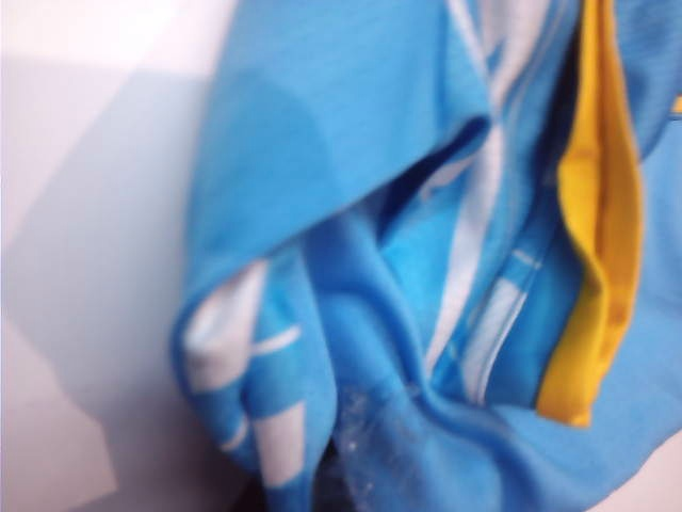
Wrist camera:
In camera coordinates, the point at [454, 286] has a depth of 115 millimeters.
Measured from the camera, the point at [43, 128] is 78 millimeters away.
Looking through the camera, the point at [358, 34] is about 90 millimeters away.
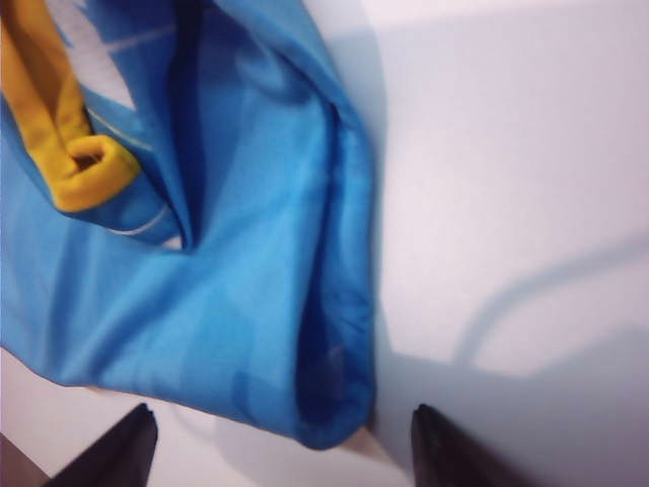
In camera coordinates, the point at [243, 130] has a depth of 119 millimeters.
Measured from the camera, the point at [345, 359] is 114 millimeters away.
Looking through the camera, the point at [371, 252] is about 105 millimeters away.
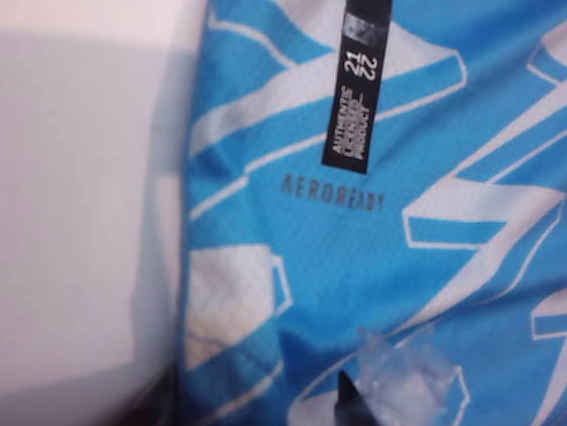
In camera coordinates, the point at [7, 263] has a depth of 87 millimeters.
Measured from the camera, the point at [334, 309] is 112 millimeters away.
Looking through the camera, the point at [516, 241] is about 144 millimeters away.
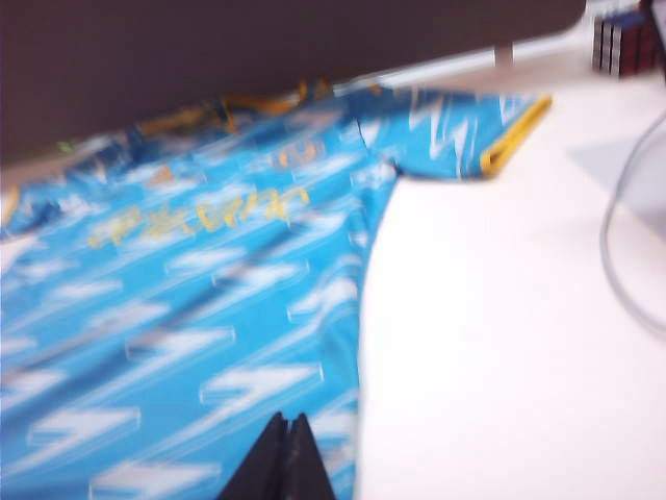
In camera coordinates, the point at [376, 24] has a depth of 623 millimeters.
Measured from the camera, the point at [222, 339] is 382 millimeters away.
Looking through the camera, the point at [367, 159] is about 548 millimeters away.
